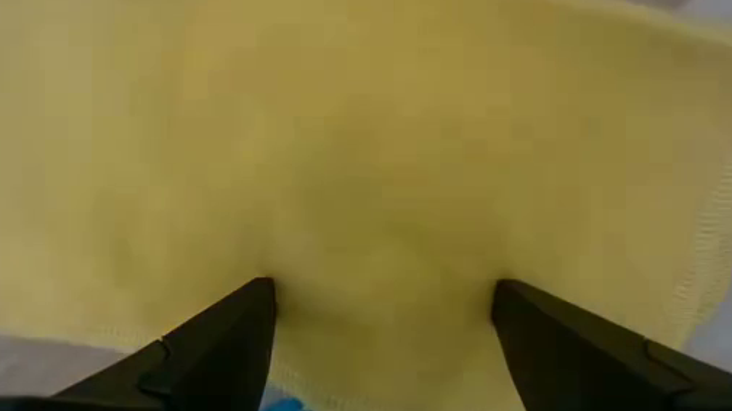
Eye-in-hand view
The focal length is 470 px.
(1) Please report the distance between the lens and point (474, 89). Answer in cm. Roughly is fine. Digits only.
Solution: 10
(2) point (138, 375) further from lens than point (629, 170)
True or false?
Solution: false
(3) How far is point (138, 375) from point (474, 89)? Answer in cm. Roughly is fine. Digits only.
Solution: 8
(4) how far apart point (629, 170) and point (356, 51)
Answer in cm. Roughly is fine. Digits only.
Solution: 6
(5) I'm trying to tell which is farther from the camera, point (596, 359) or point (363, 315).
Solution: point (363, 315)
(6) Report the depth value at point (311, 400). Answer in cm. Roughly is fine. Digits only.
Solution: 11
(7) Work out how far point (356, 51) is from the camera's viewpoint. Answer in cm. Roughly is fine. Digits only.
Solution: 10
